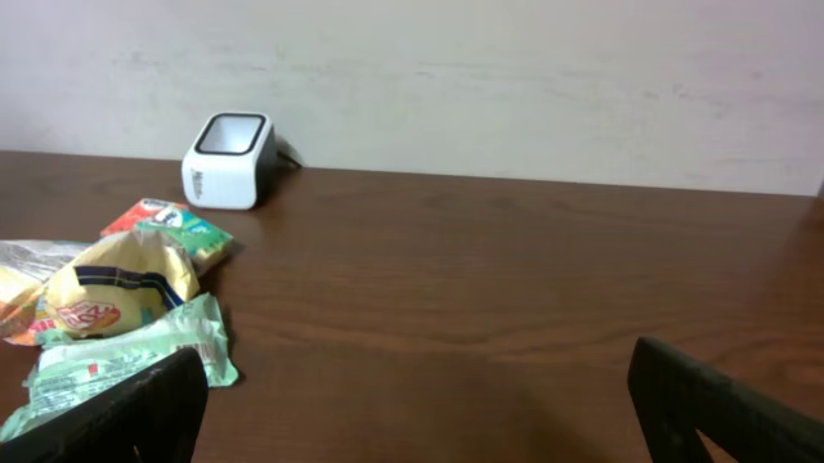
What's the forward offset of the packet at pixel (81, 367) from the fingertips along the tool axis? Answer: 13.0 cm
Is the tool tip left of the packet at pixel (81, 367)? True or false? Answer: false
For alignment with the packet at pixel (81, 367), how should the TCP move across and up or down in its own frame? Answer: 20.9 cm left / 11.8 cm down
